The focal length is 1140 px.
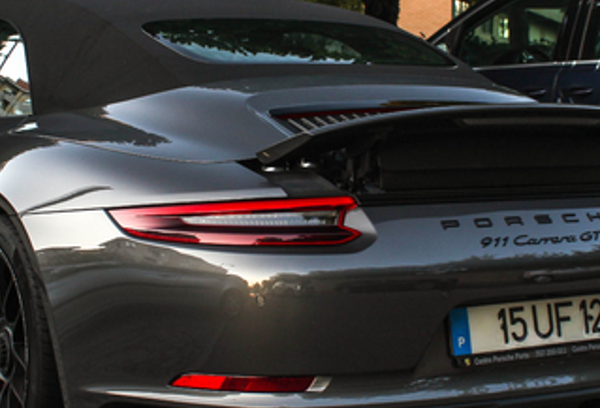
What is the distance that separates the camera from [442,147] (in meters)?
2.80

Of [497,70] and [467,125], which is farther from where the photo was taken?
[497,70]

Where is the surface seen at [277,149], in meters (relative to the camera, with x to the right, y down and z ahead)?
(-0.05, -0.13, 2.70)

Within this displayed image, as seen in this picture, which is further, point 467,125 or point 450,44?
point 450,44

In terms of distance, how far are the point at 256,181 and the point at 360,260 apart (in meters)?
0.31

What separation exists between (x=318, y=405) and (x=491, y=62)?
479 cm

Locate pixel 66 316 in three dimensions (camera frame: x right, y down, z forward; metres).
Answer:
(-0.58, 0.28, 2.83)

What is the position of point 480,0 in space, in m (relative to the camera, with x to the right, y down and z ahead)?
(1.13, -1.27, 7.20)

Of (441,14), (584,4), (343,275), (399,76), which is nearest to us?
(343,275)

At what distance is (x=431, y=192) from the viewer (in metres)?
2.79

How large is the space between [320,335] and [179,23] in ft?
4.84

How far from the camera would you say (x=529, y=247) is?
2.79 metres

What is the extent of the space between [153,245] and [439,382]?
743 millimetres

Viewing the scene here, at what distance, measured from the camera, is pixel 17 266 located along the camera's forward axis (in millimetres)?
3012

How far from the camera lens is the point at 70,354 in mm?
2825

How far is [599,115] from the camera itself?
295cm

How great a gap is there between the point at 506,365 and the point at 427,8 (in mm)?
34212

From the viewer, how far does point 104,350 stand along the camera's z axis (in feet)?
9.05

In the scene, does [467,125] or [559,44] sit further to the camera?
[559,44]

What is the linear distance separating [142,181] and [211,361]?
0.49 meters

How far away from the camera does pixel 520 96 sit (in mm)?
3640

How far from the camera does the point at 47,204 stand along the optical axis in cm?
295

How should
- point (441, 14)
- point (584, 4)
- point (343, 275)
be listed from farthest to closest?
point (441, 14) → point (584, 4) → point (343, 275)
